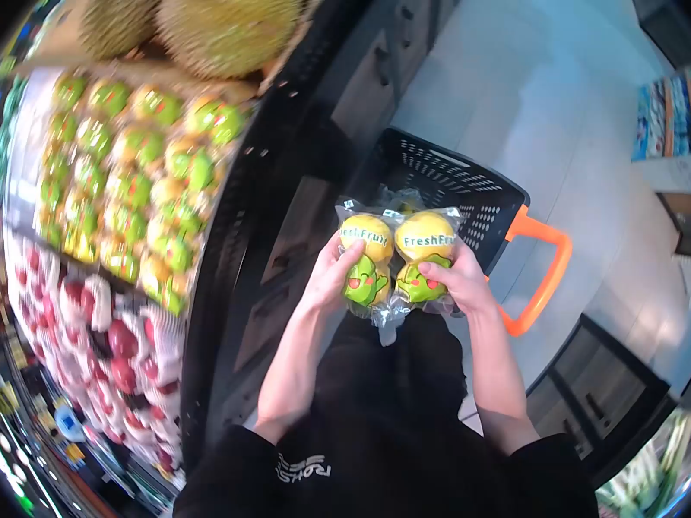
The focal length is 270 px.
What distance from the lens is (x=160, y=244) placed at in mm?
380

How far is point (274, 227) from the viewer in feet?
1.89

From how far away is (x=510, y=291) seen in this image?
1.15 m

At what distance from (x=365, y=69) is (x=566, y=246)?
58.7cm

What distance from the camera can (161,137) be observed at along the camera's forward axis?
0.33 m

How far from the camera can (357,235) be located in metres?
0.34

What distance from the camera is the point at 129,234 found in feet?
1.21

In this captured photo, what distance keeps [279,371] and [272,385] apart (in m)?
0.03

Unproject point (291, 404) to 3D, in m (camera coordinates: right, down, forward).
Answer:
(-0.080, 0.212, 0.342)

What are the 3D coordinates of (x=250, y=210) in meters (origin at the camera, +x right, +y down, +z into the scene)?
(-0.178, -0.090, 0.468)

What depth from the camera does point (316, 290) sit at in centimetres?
35.6

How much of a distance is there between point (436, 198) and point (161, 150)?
1043mm

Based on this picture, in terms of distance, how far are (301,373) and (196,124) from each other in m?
0.41

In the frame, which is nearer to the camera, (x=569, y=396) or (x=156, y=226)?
(x=156, y=226)

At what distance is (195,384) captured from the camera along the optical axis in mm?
559

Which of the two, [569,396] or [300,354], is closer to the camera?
[300,354]

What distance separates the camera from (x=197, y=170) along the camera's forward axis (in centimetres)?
33.3

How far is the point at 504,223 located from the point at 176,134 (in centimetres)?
76.5

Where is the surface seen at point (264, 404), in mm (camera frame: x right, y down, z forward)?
(-122, 216, 341)

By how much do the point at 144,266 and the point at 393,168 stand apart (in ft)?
3.31
